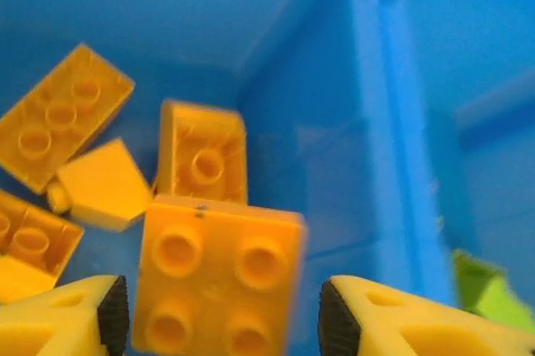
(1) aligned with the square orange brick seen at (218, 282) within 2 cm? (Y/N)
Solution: Y
